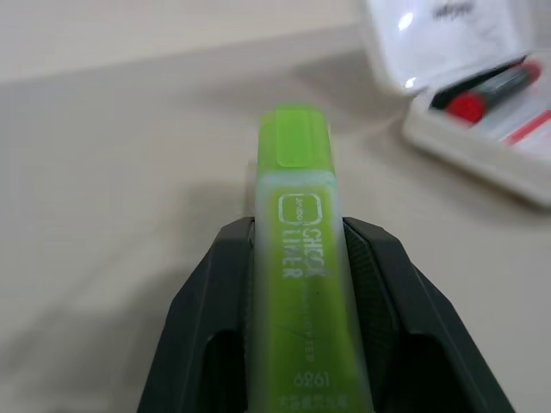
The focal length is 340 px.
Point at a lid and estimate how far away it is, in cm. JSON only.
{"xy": [294, 137], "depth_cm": 11.6}
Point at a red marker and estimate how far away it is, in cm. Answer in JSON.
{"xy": [471, 105], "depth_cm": 17.9}
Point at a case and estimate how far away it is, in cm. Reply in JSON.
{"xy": [475, 46], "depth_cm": 22.5}
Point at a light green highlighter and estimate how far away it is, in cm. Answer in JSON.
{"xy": [308, 363], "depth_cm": 7.0}
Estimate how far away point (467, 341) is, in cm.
6.0
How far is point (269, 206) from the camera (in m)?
0.097
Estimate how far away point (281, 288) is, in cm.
8.0
